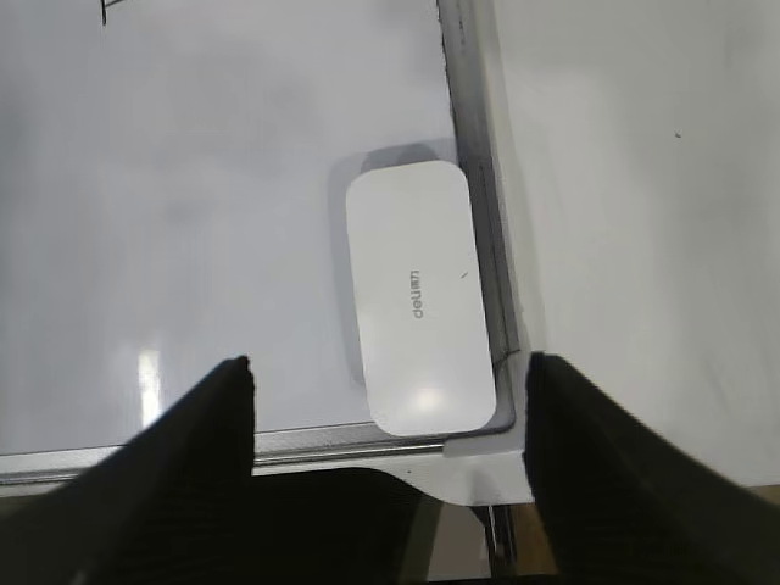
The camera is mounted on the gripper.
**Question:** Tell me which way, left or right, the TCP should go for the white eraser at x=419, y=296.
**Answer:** Right.

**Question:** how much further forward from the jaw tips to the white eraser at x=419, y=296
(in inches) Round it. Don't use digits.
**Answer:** Six inches.

